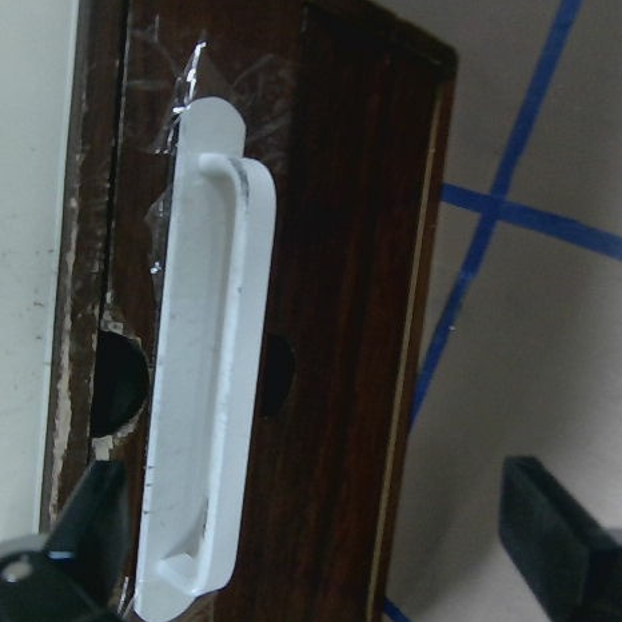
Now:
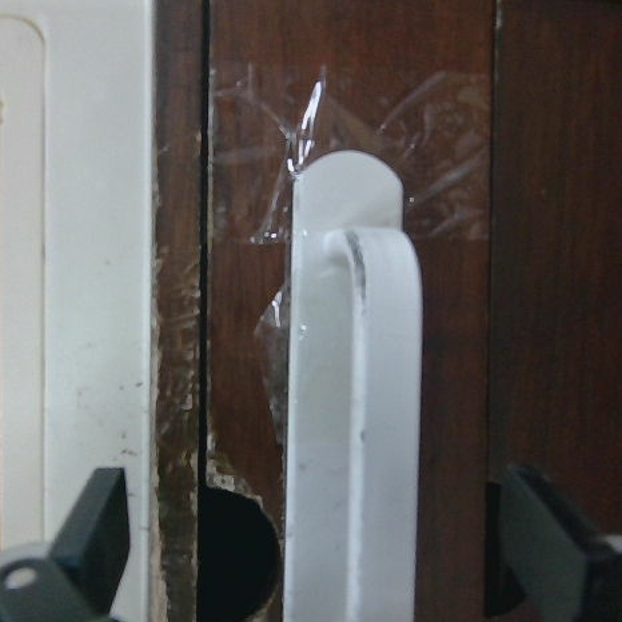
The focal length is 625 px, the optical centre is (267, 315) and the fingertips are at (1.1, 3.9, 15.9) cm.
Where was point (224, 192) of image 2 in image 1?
[132, 110]
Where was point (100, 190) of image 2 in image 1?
[32, 89]
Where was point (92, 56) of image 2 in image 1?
out of view
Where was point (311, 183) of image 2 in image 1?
[194, 116]
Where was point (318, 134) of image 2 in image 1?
[197, 80]
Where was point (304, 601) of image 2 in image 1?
[168, 408]
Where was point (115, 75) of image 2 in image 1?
out of view
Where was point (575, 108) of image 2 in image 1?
[336, 96]
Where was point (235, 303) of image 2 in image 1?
[133, 196]
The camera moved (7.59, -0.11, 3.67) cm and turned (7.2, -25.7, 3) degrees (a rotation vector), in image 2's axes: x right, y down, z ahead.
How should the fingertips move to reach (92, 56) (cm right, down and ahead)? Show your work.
Match in image 1: out of view, so can't triangulate
Estimated depth ≈ 16.7 cm
Right of the camera = (x - centre x) * depth / focal length = (92 - 267) * 16.7 / 625 = -4.7 cm
Down from the camera = (y - centre y) * depth / focal length = (56 - 315) * 16.7 / 625 = -6.9 cm
From the fingertips = (right, down, depth) - fingertips = (-4.7, -6.9, 16.7) - (1.1, 3.9, 15.9) = (-5.8, -10.8, 0.8) cm
Would closing now pinch that exact spot? no
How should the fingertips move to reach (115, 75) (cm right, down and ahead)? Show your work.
Match in image 1: out of view, so can't triangulate
Estimated depth ≈ 16.7 cm
Right of the camera = (x - centre x) * depth / focal length = (115 - 267) * 16.7 / 625 = -4.1 cm
Down from the camera = (y - centre y) * depth / focal length = (75 - 315) * 16.7 / 625 = -6.4 cm
From the fingertips = (right, down, depth) - fingertips = (-4.1, -6.4, 16.7) - (1.1, 3.9, 15.9) = (-5.2, -10.3, 0.8) cm
Would closing now pinch that exact spot? no
